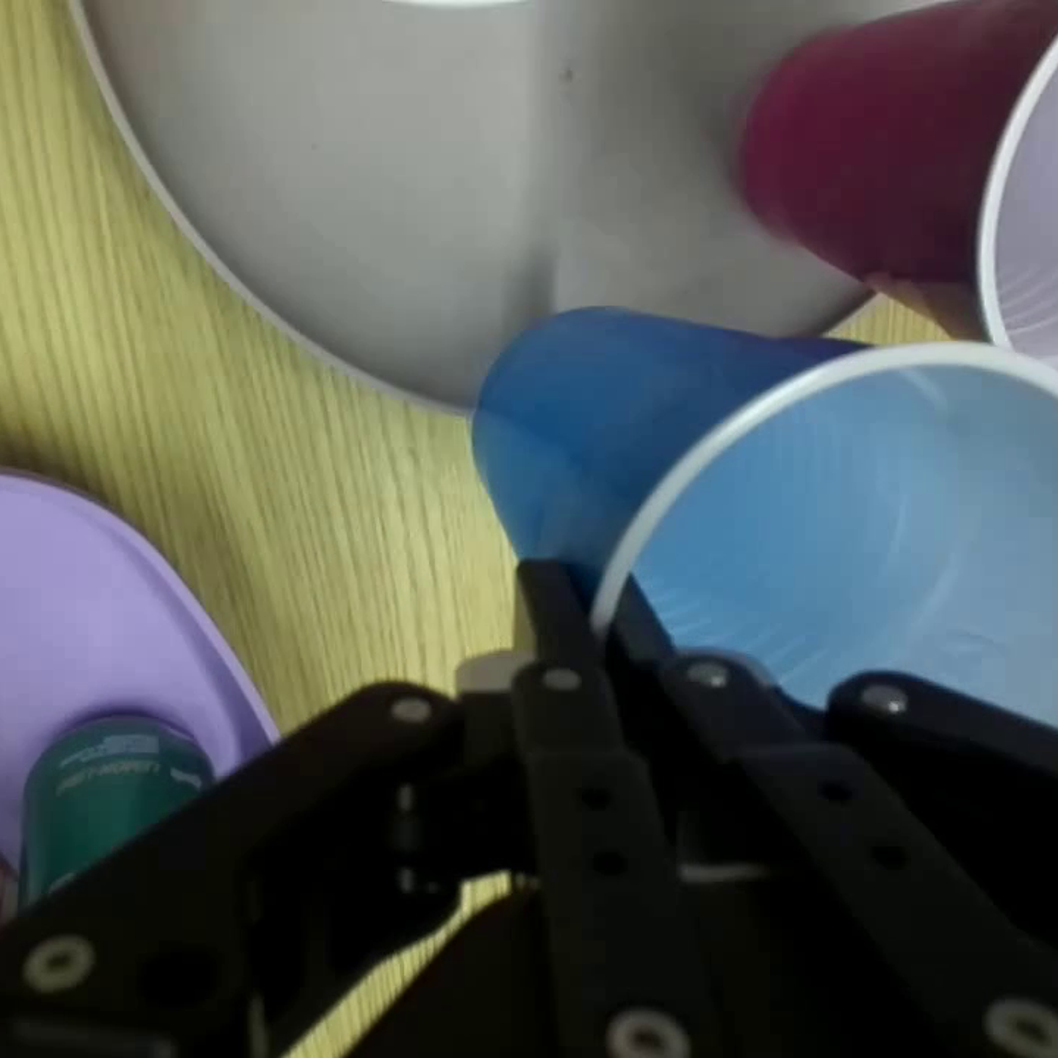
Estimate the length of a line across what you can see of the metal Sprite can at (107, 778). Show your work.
Actual size ≈ 5.1 cm
Opposite edges: (24, 834), (181, 730)
Size in the image = √((181 − 24)² + (834 − 730)²) = 188 px
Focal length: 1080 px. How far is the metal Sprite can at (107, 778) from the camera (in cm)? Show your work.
Depth = focal length × actual size / size in the image = 1080 × 5.1 / 188 = 29.3 cm
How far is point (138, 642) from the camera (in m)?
0.31
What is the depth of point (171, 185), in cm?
25.5
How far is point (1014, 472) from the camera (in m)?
0.17
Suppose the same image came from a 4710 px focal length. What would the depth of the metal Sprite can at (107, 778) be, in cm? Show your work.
Depth = focal length × actual size / size in the image = 4710 × 5.1 / 188 = 127.8 cm
